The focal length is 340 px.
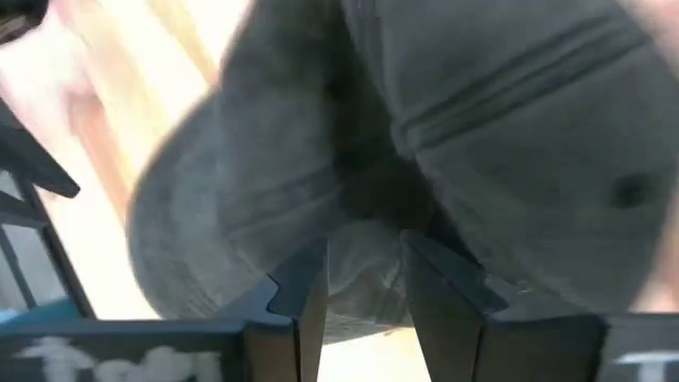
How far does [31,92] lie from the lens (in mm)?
264

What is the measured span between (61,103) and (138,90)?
0.256ft

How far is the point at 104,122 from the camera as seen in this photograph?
242mm

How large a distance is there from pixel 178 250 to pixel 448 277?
166 mm

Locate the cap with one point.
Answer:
(366, 228)

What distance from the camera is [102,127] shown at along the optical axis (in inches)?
9.57

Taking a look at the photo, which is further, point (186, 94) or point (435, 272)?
point (186, 94)

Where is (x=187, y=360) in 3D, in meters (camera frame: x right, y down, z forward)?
(-0.015, 0.017, 0.035)

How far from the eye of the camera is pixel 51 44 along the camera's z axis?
0.828 feet

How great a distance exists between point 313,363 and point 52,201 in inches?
11.38

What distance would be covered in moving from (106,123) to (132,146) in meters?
0.03

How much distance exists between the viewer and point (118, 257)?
247mm

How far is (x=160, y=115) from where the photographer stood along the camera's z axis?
223 mm

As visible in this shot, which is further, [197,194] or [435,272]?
[197,194]

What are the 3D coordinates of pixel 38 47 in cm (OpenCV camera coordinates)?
(-22.5, -10.9, 25.7)

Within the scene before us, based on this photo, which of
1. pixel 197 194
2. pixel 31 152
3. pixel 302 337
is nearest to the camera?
pixel 302 337

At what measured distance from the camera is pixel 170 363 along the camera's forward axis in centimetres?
3.5

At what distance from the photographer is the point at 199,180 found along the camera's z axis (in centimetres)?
18.4
